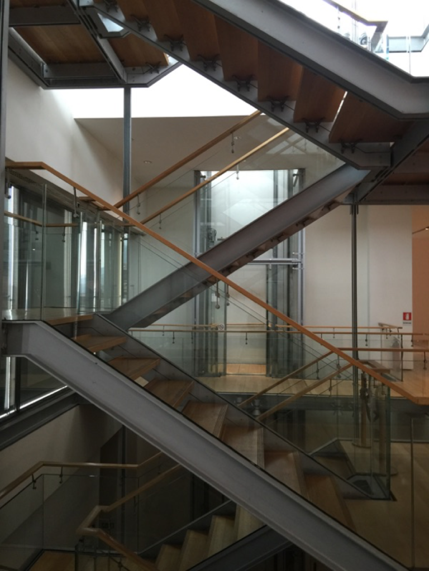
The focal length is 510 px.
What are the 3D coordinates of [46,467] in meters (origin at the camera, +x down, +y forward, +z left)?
(1.76, 4.89, 1.62)

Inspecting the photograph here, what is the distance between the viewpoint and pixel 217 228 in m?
6.04

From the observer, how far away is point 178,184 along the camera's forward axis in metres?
5.99

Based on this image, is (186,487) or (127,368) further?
(186,487)

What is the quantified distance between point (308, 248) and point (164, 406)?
8.13 metres

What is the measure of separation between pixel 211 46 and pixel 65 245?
202 cm

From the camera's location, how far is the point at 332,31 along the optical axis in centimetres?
317

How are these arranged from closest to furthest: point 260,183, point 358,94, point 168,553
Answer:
point 358,94, point 168,553, point 260,183

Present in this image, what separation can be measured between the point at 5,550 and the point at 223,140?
4.57 m

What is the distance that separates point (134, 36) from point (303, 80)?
3.74m

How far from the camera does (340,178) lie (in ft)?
16.9

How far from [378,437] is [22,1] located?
233 inches

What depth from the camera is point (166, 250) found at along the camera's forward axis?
4062 mm

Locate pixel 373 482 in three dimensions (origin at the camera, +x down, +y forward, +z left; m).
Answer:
(1.55, 3.98, -1.25)

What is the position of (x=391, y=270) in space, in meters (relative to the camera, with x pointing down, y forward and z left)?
(-0.30, 10.19, -3.56)

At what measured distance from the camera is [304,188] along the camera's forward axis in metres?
5.26

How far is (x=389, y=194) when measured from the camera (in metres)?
6.23

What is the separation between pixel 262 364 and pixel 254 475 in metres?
1.10

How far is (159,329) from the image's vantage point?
384 cm

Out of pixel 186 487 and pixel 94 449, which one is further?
pixel 94 449

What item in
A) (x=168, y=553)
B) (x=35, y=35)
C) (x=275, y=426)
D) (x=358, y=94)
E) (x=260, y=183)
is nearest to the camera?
(x=358, y=94)

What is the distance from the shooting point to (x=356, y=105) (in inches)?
145
